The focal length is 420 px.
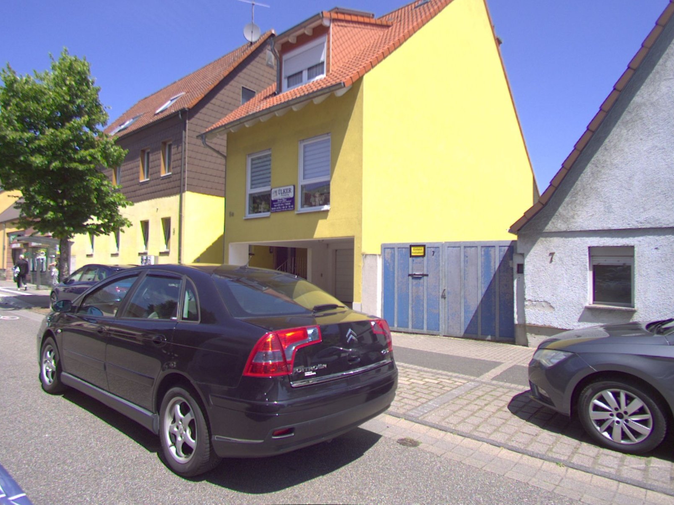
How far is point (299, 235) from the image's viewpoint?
11456mm

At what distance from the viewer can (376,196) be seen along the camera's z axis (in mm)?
10626

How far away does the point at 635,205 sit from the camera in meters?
7.13

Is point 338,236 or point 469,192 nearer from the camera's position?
point 338,236

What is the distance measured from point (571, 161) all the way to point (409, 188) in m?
4.89

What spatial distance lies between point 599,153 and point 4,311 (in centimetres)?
1675

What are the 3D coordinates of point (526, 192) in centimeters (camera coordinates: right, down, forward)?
(903, -281, 2052)

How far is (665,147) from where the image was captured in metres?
6.91

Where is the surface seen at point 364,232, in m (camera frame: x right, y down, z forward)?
(0.66, -0.48, 10.22)

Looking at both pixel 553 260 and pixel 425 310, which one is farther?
pixel 425 310

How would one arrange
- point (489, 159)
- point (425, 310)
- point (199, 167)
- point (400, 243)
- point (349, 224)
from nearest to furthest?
1. point (425, 310)
2. point (349, 224)
3. point (400, 243)
4. point (199, 167)
5. point (489, 159)

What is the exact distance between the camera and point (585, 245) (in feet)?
24.8

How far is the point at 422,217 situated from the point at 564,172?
5165 mm

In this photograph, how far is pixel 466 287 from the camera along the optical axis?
357 inches

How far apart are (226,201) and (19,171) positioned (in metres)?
6.84

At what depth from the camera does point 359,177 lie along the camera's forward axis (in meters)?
10.2

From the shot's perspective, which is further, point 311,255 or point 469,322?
point 311,255

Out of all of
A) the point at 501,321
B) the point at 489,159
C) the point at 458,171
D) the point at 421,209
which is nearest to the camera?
the point at 501,321

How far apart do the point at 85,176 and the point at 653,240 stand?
14.0 metres

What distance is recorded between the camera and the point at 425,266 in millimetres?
9491

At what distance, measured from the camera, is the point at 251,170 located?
516 inches

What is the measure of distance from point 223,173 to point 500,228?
452 inches

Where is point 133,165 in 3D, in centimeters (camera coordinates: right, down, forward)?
(-894, -373, 1799)
